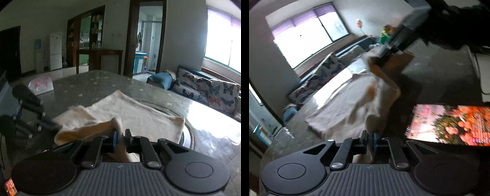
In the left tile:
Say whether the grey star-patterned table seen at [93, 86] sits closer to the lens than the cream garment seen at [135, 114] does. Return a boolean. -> False
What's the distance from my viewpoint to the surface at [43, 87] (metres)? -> 0.404 metres
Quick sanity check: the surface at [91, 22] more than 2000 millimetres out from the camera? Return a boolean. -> True
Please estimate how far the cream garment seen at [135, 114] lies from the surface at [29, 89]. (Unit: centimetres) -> 30.2 centimetres
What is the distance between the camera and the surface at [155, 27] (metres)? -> 3.500 metres
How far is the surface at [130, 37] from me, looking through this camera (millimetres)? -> 2145 millimetres
